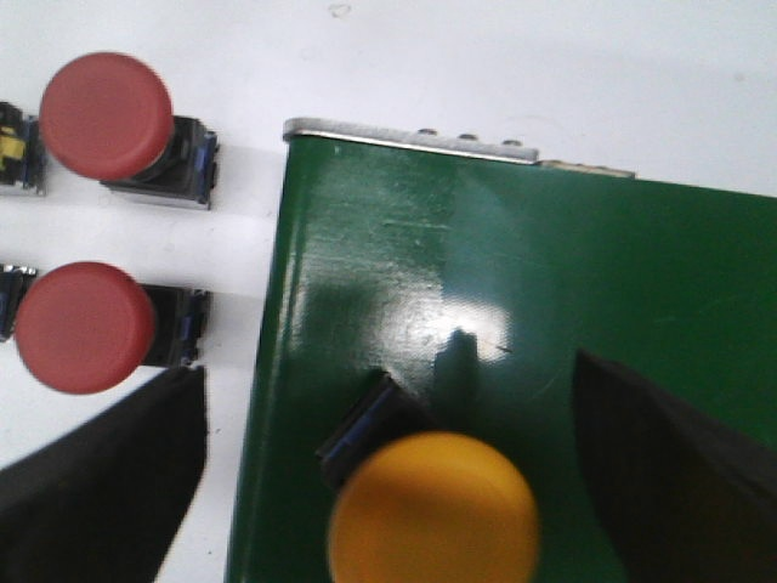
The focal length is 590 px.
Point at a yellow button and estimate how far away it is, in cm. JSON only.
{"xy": [438, 509], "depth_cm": 12.6}
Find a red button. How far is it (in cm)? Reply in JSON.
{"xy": [85, 318], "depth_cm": 17.1}
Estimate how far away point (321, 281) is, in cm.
18.2
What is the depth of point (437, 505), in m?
0.127
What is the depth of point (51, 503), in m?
0.067
